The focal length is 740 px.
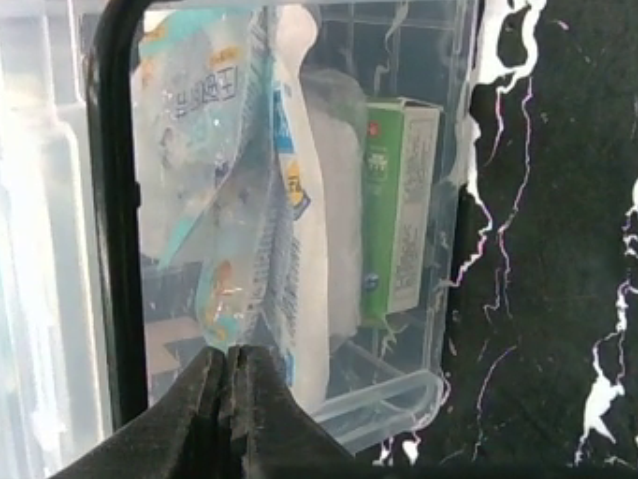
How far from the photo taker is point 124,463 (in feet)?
0.264

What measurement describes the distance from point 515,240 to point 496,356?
34mm

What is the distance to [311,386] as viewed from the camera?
0.657 ft

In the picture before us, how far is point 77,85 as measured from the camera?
121 millimetres

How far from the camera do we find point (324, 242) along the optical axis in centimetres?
19.0

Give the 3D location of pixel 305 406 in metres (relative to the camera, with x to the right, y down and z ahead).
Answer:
(-0.004, 0.046, 0.201)

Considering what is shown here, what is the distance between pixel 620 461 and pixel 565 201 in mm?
63

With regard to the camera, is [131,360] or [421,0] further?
[421,0]

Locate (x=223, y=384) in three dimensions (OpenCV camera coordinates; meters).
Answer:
(-0.015, 0.023, 0.115)

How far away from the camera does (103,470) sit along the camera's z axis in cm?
7.8

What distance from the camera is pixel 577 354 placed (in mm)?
183

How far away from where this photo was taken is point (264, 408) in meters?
0.102

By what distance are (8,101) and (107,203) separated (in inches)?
0.89

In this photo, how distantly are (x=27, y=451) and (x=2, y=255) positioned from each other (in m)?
0.041

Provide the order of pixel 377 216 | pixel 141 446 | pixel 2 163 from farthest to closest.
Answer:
pixel 377 216 → pixel 2 163 → pixel 141 446

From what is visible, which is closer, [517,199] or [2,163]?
[2,163]

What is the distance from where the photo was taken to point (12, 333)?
0.428 ft

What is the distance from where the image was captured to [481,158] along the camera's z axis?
0.198m

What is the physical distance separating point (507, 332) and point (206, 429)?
0.124 m

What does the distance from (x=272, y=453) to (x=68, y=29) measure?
76 mm

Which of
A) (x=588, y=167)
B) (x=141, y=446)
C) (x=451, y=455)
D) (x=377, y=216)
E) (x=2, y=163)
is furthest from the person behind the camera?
(x=451, y=455)

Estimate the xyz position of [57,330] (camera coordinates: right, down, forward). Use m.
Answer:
(-0.046, 0.016, 0.126)

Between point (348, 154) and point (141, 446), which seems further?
point (348, 154)
